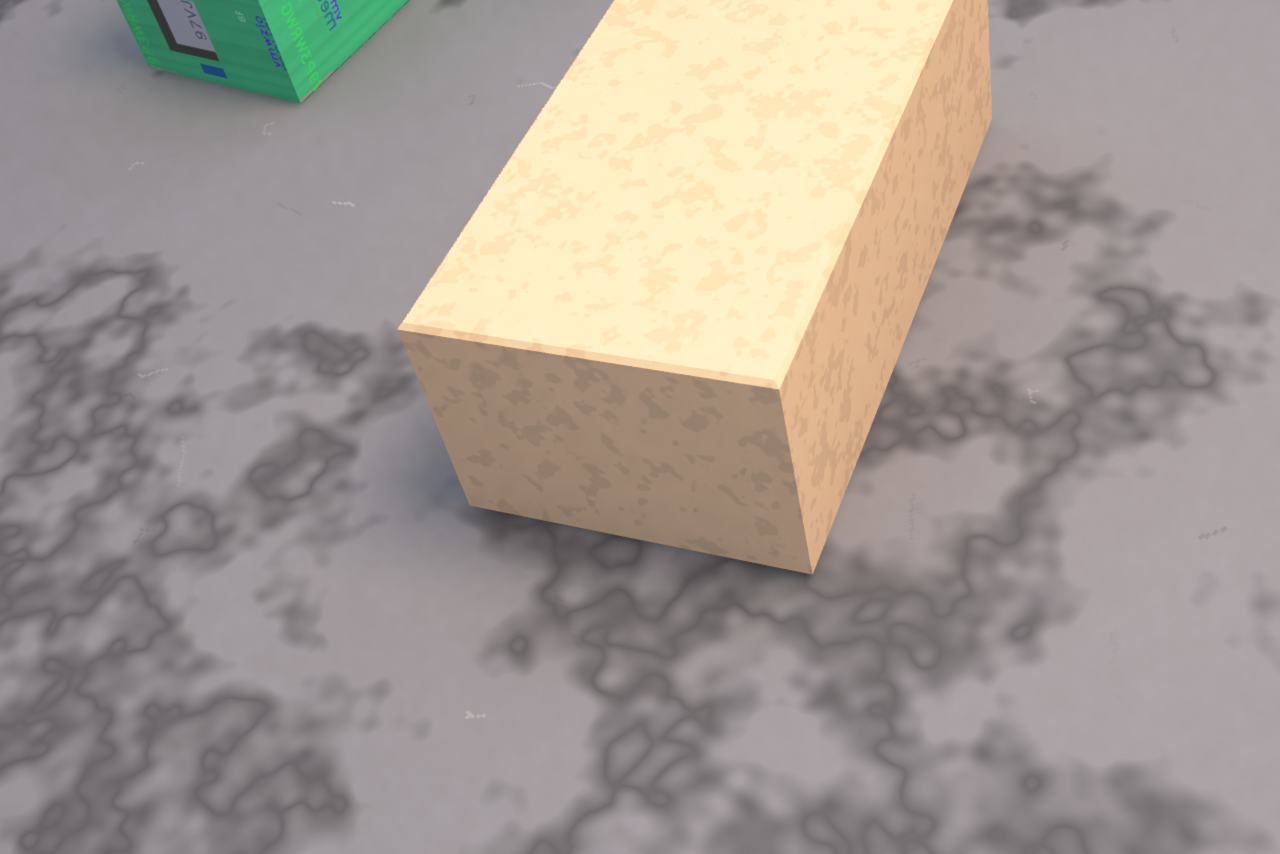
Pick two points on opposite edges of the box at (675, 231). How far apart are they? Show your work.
Real span ≈ 7.1 cm
Edges: (506, 165), (910, 324)
Span in pixels = √((910 − 506)² + (324 − 165)²) = 434 px
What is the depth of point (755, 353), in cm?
21.8
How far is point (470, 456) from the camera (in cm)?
25.4
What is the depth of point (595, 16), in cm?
35.7
